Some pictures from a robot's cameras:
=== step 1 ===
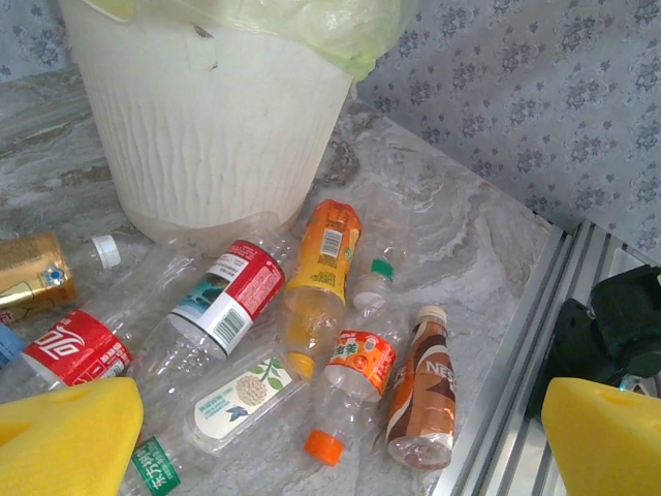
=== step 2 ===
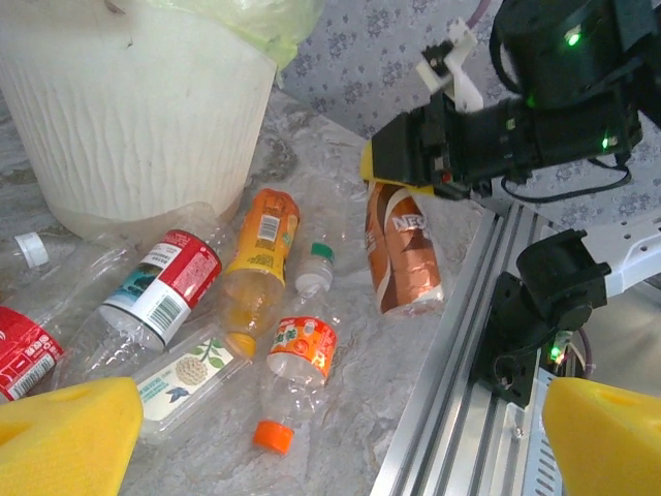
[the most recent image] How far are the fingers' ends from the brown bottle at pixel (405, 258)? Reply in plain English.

24.8 cm in a straight line.

